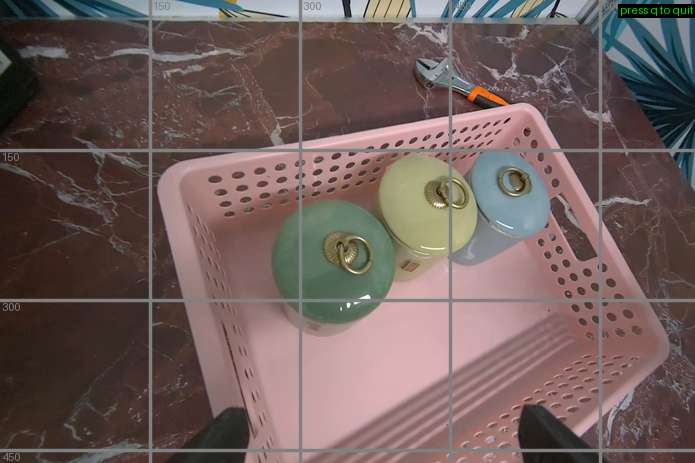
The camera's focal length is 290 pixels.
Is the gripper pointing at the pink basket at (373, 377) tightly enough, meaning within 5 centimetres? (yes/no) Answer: No.
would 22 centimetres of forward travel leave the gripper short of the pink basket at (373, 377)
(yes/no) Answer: No.
